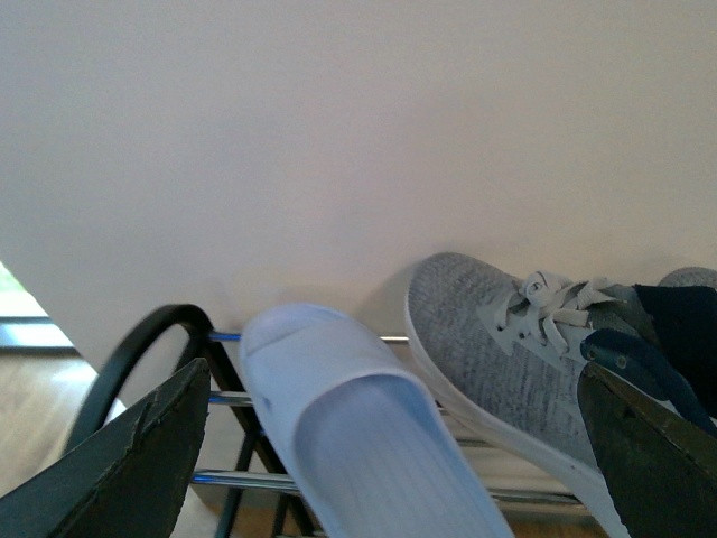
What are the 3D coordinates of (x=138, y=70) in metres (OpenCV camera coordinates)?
(-0.133, -0.123, 0.267)

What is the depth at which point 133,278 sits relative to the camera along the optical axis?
0.394 meters

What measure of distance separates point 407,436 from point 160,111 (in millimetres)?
253

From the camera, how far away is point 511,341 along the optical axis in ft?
0.797

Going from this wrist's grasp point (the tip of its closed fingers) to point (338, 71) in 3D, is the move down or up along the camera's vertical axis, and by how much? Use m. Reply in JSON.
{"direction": "up", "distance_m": 0.140}

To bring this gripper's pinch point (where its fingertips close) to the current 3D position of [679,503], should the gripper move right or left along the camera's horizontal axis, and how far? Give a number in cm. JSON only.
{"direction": "right", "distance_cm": 4.5}

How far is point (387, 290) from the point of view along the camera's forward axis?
370 millimetres

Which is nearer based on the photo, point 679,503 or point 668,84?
point 679,503

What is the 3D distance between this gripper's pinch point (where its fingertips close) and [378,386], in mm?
199

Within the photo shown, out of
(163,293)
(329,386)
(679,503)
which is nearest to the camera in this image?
(679,503)

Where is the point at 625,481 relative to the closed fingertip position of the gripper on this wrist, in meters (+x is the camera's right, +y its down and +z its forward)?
(0.043, 0.017, -0.016)

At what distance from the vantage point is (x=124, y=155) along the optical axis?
0.306m

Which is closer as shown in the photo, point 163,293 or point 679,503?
point 679,503

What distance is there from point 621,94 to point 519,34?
70 mm

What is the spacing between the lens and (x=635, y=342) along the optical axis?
185 mm

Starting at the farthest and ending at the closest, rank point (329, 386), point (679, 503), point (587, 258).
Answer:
1. point (587, 258)
2. point (329, 386)
3. point (679, 503)

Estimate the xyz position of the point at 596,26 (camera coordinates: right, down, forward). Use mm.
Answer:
(125, -131, 232)

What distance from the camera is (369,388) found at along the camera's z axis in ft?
0.961

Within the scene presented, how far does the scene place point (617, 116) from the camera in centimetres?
26.0

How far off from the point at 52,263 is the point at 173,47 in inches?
9.67

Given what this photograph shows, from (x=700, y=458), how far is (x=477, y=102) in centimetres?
23.2

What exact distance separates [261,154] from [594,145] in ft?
0.690

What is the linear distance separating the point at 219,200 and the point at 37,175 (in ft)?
0.447

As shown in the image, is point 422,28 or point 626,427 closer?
point 626,427

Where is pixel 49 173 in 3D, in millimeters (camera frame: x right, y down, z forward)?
(-225, -74, 322)

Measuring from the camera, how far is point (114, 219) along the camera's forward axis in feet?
1.137

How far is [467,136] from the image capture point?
27.5 cm
